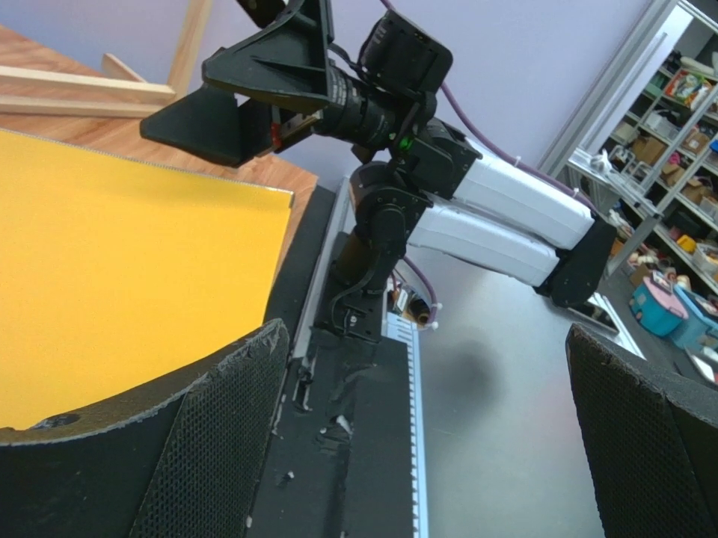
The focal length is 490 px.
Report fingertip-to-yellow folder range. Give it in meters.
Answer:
The distance separating the yellow folder from the fingertips is 0.215 meters.
